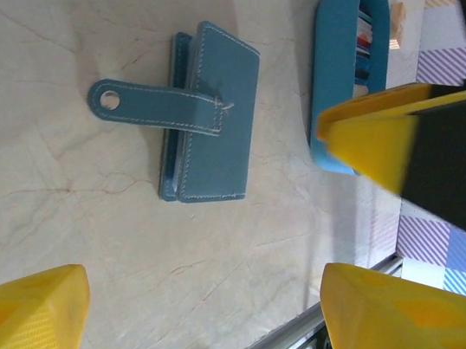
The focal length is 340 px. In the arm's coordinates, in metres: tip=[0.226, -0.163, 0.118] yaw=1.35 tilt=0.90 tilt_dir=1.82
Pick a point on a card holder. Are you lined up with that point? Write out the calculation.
Card holder: at (215, 126)
Spot straight below the gripper: (43, 216)
Offset right in the image ≈ 0.093 m
Offset up in the image ≈ 0.040 m
Image right, in the arm's axes = (cos(yaw), sin(yaw)) = (cos(1.35), sin(1.35)) = (0.219, 0.976)
Image up, in the arm's axes = (-sin(yaw), cos(yaw)) = (-0.976, 0.219)
Move = offset right × image right + offset up × image up = 0.093 × (0.219, 0.976) + 0.040 × (-0.976, 0.219) = (-0.019, 0.100) m
Goal = tip + move = (0.226, -0.163) + (-0.019, 0.100) = (0.207, -0.063) m
Length of the move = √((-0.019)² + 0.100²) = 0.102 m
Lined up (within 0.02 m)? 0.102 ≥ 0.02, so no
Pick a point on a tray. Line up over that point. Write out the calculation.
Tray: at (336, 74)
Spot straight below the gripper: (43, 216)
Offset right in the image ≈ 0.255 m
Offset up in the image ≈ 0.086 m
Image right, in the arm's axes = (cos(yaw), sin(yaw)) = (cos(1.35), sin(1.35)) = (0.219, 0.976)
Image up, in the arm's axes = (-sin(yaw), cos(yaw)) = (-0.976, 0.219)
Move = offset right × image right + offset up × image up = 0.255 × (0.219, 0.976) + 0.086 × (-0.976, 0.219) = (-0.028, 0.268) m
Goal = tip + move = (0.226, -0.163) + (-0.028, 0.268) = (0.198, 0.105) m
Length of the move = √((-0.028)² + 0.268²) = 0.269 m
Lined up before moving (within 0.02 m)? 0.269 ≥ 0.02, so no
